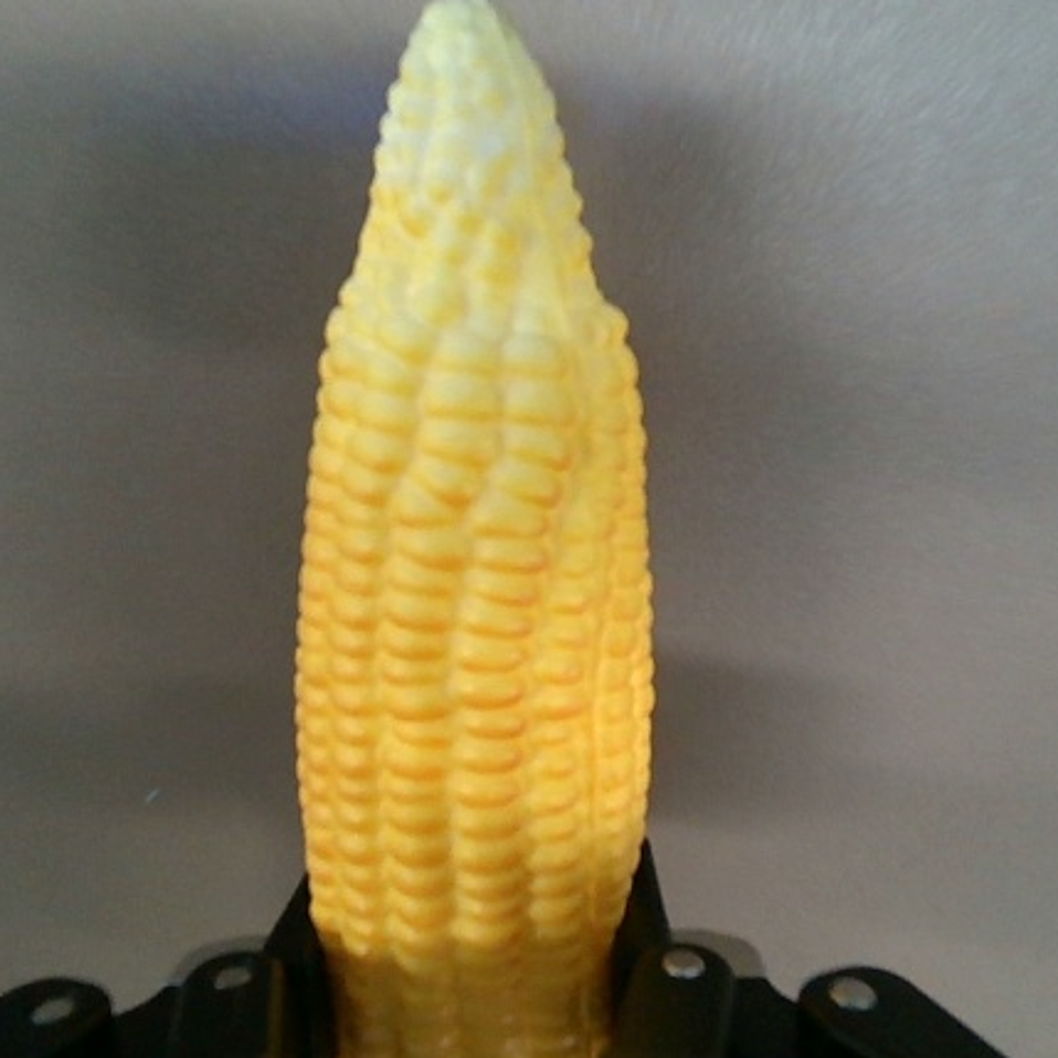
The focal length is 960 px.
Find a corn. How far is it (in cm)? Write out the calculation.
Position in the image: (474, 657)
Edge pixels: (304, 559), (647, 559)
Size in pixels = 647 − 304 = 343 px
Real size ≈ 4.1 cm
Distance from the camera = focal length × real size ÷ size in pixels = 960 × 4.1 ÷ 343 = 11.5 cm
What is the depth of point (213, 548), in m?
0.161
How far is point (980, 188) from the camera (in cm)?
13.1
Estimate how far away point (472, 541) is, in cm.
10.6
